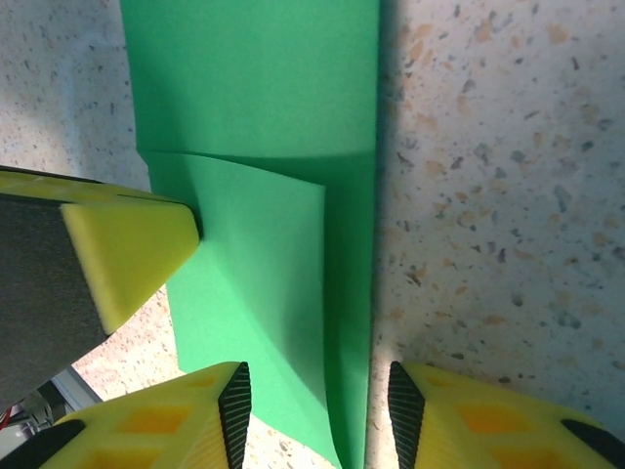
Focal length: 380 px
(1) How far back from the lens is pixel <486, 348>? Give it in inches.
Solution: 3.1
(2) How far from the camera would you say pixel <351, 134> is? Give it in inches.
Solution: 3.3
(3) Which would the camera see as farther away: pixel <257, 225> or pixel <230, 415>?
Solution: pixel <257, 225>
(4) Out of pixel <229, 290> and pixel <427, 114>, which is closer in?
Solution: pixel <427, 114>
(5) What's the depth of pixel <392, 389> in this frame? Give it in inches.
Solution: 3.5
